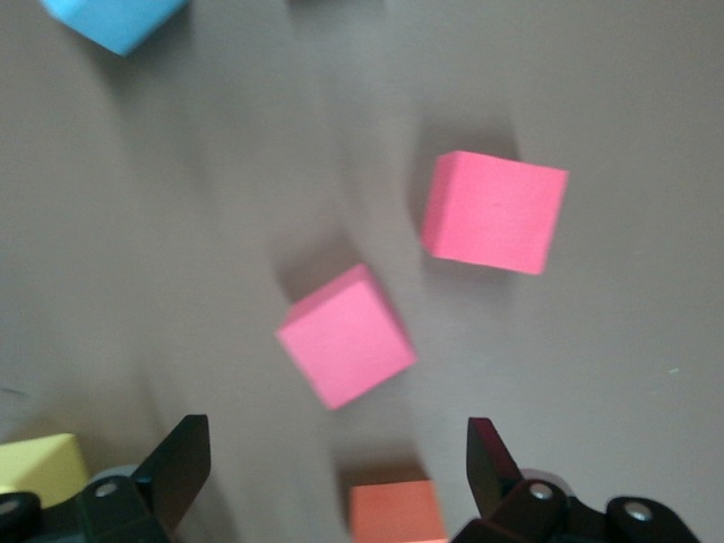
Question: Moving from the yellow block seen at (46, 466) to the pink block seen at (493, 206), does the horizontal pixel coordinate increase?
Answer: yes

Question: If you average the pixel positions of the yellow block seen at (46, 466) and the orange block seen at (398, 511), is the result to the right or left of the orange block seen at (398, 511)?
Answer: left

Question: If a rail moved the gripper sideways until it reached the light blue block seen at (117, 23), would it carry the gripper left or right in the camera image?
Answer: left

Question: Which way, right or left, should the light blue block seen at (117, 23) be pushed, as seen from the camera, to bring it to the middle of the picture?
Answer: right

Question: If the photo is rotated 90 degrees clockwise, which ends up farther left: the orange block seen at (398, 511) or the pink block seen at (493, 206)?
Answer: the orange block

